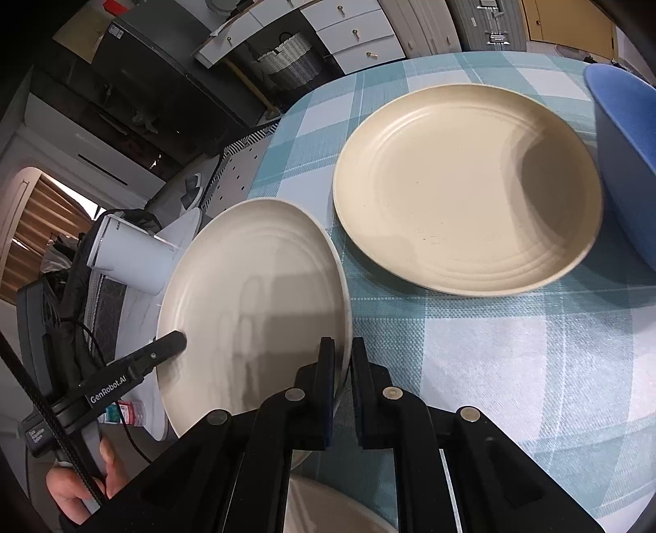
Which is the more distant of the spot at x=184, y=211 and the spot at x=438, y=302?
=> the spot at x=184, y=211
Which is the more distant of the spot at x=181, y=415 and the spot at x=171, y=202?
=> the spot at x=171, y=202
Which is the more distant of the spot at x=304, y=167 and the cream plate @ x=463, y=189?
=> the spot at x=304, y=167
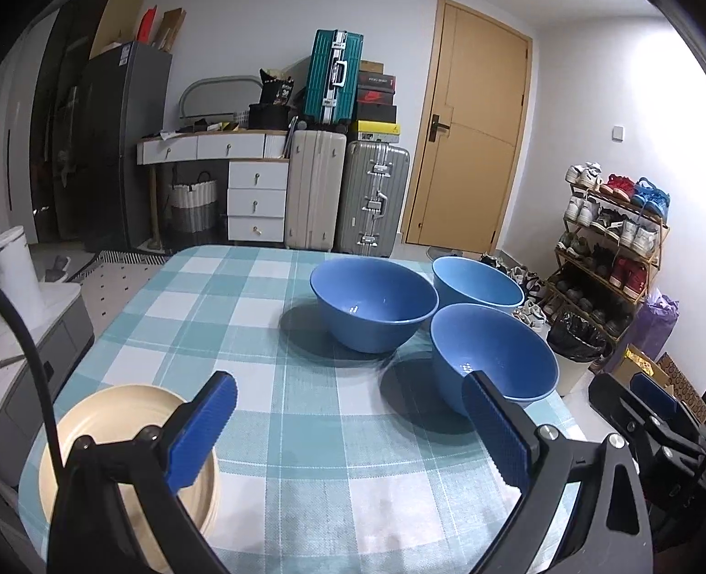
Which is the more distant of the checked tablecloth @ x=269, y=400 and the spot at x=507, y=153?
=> the spot at x=507, y=153
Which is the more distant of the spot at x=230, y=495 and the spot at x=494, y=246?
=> the spot at x=494, y=246
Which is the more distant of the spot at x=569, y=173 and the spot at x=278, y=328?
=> the spot at x=569, y=173
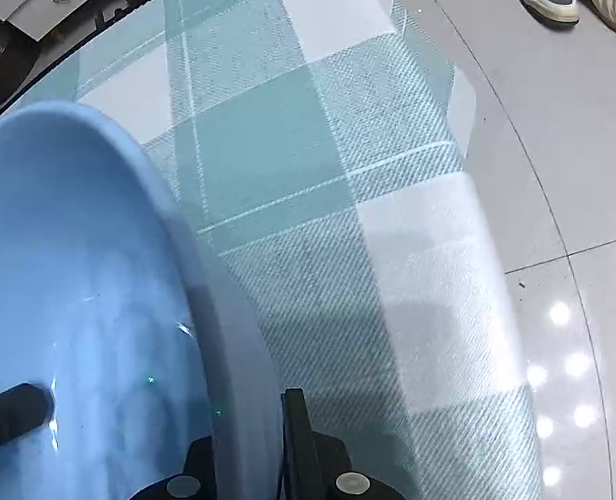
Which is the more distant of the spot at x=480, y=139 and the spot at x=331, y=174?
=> the spot at x=480, y=139
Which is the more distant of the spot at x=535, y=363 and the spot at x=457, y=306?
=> the spot at x=535, y=363
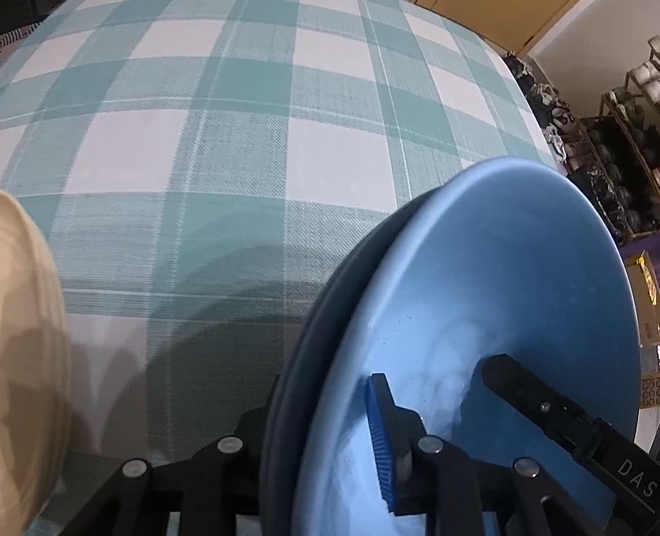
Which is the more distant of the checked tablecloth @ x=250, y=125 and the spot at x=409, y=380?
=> the checked tablecloth @ x=250, y=125
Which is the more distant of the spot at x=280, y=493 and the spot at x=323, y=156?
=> the spot at x=323, y=156
